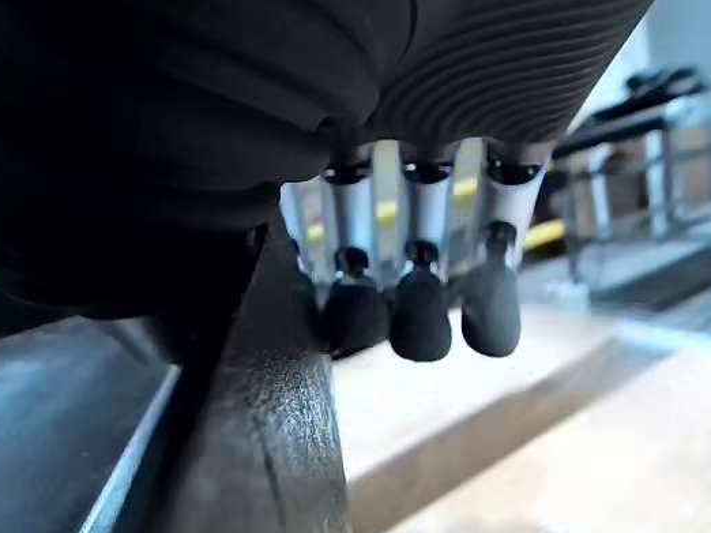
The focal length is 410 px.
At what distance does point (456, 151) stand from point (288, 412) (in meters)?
0.076

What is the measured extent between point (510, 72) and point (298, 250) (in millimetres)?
68

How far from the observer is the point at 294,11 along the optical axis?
0.051 metres

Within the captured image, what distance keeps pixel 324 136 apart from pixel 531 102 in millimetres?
39

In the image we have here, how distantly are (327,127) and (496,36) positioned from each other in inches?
1.14

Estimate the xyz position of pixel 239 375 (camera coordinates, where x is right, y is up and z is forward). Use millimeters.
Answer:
(-14, -13, 48)

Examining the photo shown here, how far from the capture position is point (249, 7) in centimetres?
4.8

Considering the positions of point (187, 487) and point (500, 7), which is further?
point (500, 7)

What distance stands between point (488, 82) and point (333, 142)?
3.6 centimetres

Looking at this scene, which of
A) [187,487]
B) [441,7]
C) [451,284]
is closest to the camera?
[187,487]

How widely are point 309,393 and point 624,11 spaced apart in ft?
0.259

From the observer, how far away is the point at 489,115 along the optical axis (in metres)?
0.082

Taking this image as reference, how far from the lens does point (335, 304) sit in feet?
0.388

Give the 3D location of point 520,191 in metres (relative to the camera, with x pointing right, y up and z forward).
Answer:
(0.044, 0.020, 0.110)

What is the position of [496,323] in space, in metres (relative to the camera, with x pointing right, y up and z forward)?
(0.041, -0.017, 0.117)

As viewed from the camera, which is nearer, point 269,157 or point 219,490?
point 219,490

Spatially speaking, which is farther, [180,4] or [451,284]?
[451,284]

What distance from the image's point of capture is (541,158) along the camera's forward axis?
101mm

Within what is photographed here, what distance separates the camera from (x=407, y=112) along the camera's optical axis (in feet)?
0.268

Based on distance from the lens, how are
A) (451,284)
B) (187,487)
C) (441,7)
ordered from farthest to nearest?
(451,284) > (441,7) > (187,487)

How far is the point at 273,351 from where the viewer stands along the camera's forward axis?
65 mm

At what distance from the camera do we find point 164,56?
0.157 ft

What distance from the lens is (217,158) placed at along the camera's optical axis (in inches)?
2.30
